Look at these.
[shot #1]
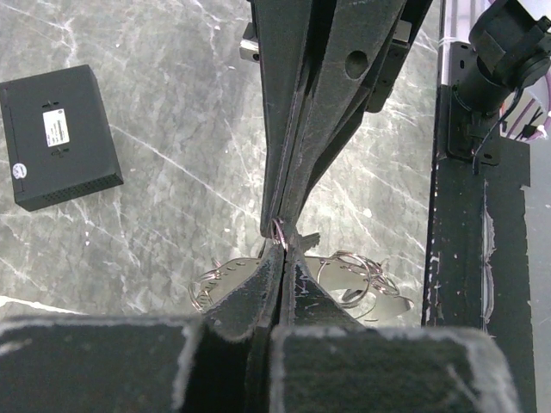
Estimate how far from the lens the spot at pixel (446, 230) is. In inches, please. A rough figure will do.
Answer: about 17 in
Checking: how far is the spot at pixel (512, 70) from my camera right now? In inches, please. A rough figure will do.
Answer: about 15 in
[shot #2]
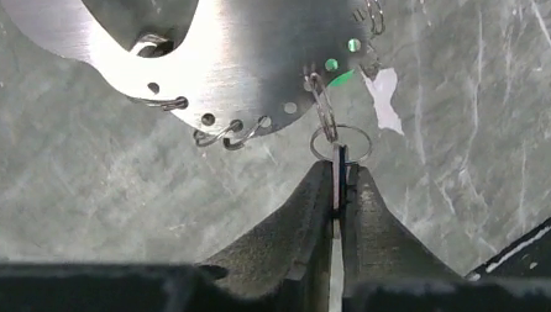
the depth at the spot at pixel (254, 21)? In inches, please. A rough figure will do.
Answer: about 7 in
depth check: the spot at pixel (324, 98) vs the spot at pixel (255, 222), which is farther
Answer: the spot at pixel (255, 222)
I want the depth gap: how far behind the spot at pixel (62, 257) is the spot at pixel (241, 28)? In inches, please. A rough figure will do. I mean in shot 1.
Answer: about 5 in
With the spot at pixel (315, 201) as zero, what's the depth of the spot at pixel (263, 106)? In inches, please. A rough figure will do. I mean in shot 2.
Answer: about 3 in
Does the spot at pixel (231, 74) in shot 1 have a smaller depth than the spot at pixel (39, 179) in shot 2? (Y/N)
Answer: N
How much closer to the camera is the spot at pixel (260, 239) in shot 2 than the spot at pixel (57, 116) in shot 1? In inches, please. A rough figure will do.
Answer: 13 in
